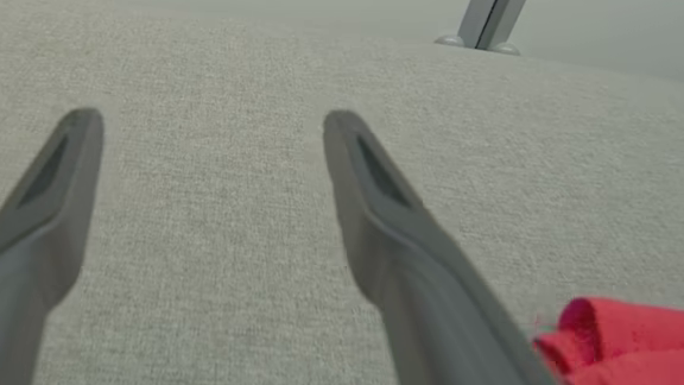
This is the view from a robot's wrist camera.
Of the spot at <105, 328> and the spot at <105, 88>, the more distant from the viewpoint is the spot at <105, 88>.
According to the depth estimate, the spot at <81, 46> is twelve inches from the camera.
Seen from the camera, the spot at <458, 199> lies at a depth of eleven inches.
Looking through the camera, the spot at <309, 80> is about thirteen inches away.
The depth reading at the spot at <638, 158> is fourteen inches.
